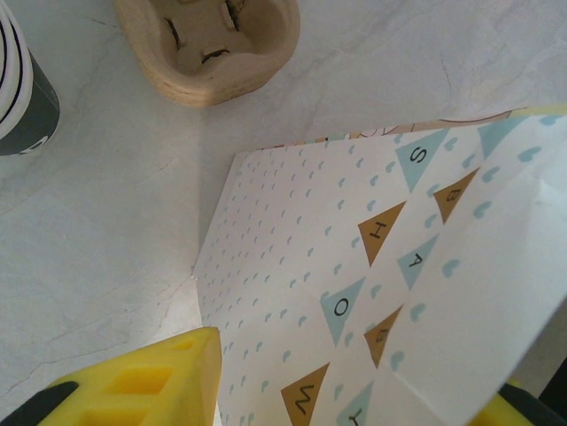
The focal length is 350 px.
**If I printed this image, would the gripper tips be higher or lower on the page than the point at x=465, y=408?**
In the image, the gripper tips appear higher than the point at x=465, y=408.

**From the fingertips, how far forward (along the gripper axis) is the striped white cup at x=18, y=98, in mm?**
93 millimeters or so.

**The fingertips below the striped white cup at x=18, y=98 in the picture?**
Yes.

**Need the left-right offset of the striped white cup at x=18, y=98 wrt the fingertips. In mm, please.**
Something like 116 millimeters left.

